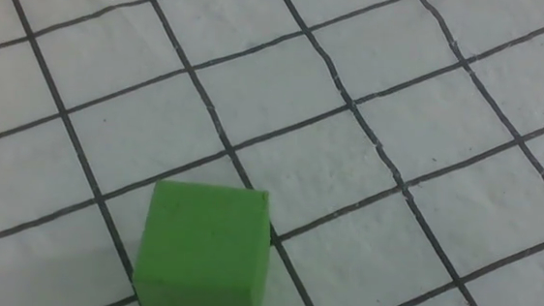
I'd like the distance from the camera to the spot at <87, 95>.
328 mm
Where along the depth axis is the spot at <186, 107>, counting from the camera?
324 mm
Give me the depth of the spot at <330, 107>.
324 mm
